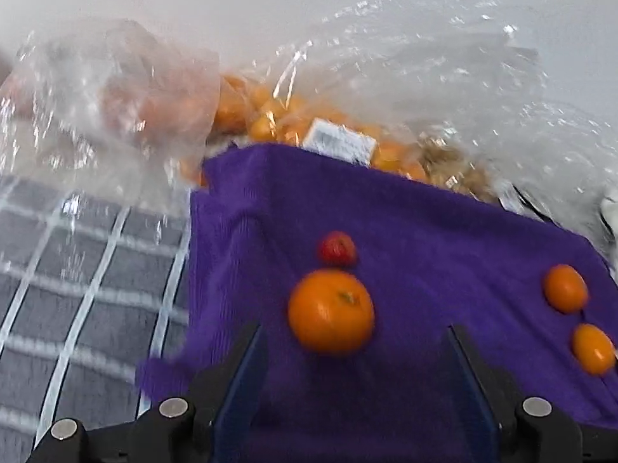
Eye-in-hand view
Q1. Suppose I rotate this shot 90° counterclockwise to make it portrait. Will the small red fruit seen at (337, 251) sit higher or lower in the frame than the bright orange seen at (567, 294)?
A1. Lower

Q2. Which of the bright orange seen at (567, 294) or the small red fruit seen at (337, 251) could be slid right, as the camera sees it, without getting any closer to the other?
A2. The bright orange

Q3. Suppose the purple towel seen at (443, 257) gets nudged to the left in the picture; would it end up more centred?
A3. Yes

